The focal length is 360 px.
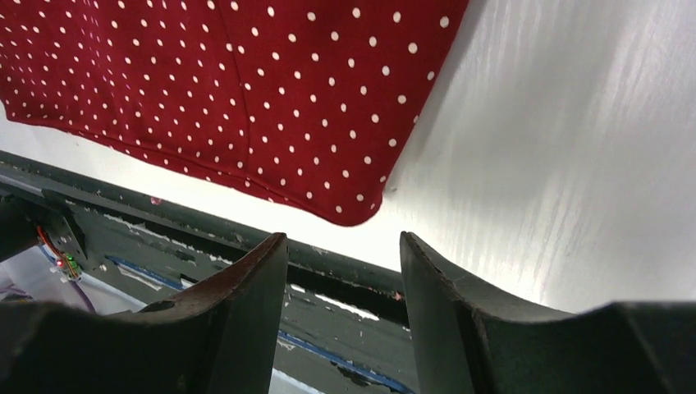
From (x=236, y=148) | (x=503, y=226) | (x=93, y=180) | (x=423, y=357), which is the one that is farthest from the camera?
(x=93, y=180)

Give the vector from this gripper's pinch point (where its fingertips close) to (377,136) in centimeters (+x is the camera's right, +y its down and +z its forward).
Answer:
(1.5, -4.3, 0.4)

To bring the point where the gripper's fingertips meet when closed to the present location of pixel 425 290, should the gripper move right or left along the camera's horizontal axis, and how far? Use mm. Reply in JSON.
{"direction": "right", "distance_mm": 24}

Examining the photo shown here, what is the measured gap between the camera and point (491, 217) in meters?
0.158

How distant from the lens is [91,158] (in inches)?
12.14

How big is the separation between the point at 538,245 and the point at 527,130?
0.052m

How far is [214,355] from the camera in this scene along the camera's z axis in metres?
0.067

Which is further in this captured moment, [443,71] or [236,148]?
[236,148]

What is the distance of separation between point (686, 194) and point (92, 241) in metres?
0.481

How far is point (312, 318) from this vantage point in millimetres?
262

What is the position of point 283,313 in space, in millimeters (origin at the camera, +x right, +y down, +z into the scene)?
(-49, 89, 276)

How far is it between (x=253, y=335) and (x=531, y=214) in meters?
0.120

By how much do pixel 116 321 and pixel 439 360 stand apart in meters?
0.073

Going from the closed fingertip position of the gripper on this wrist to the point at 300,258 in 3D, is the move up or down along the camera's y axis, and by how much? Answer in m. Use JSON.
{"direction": "down", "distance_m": 0.025}

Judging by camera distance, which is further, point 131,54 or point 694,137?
point 131,54

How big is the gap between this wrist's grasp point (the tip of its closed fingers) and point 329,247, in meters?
0.070

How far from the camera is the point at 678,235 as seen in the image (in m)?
0.127

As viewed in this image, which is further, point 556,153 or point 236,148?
point 236,148

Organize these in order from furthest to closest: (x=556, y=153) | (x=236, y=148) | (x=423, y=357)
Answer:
1. (x=236, y=148)
2. (x=556, y=153)
3. (x=423, y=357)

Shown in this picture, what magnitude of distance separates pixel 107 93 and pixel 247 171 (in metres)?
0.116

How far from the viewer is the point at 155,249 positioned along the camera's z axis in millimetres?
330

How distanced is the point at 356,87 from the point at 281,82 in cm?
3.8

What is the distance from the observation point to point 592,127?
123 mm

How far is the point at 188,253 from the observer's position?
30.5 centimetres

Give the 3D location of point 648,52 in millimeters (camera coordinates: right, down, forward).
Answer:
(92, -45, 107)

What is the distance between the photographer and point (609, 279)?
0.479ft

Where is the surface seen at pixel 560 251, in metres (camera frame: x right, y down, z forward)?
(0.091, 0.023, 0.150)
